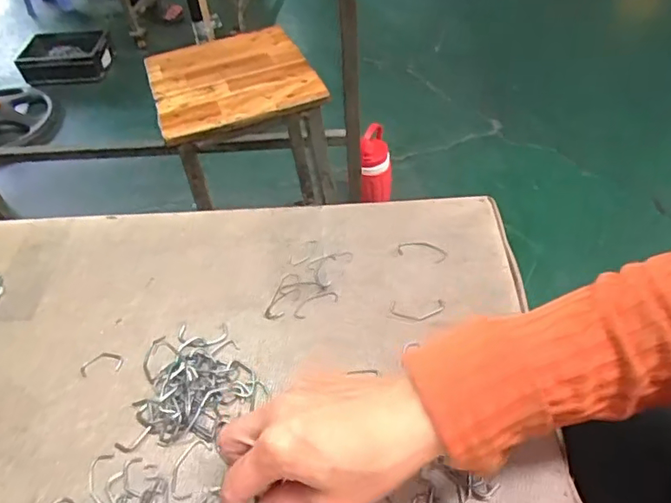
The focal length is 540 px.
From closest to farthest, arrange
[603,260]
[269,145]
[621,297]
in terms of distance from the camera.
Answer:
[621,297] < [269,145] < [603,260]

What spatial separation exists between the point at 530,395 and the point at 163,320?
0.940 feet

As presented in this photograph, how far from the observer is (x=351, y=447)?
0.843ft

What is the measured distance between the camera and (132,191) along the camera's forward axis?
176.2 centimetres

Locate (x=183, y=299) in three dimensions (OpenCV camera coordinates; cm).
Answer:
(-12.4, 3.9, 44.0)

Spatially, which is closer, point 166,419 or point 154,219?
point 166,419

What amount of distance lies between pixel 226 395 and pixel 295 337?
6.5 centimetres

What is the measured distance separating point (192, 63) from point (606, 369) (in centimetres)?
97.3

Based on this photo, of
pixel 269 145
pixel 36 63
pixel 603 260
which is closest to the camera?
pixel 269 145

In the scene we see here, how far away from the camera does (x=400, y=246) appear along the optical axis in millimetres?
462

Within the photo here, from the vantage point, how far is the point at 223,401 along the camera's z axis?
375mm

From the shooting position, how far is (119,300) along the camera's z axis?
442 millimetres

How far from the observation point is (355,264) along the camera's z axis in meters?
0.45

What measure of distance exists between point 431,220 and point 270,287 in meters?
0.16

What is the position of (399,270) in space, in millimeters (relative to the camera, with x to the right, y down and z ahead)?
(53, 15, 447)

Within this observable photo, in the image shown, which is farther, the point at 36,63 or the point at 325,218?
the point at 36,63

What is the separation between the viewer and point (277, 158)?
162.3 centimetres

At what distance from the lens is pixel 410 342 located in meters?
0.40

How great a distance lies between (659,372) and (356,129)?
97.2cm

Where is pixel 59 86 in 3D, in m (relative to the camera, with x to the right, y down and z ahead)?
(-1.192, -0.714, 2.330)

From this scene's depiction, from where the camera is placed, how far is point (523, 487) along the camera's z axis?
325 mm

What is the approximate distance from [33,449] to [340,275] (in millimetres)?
252
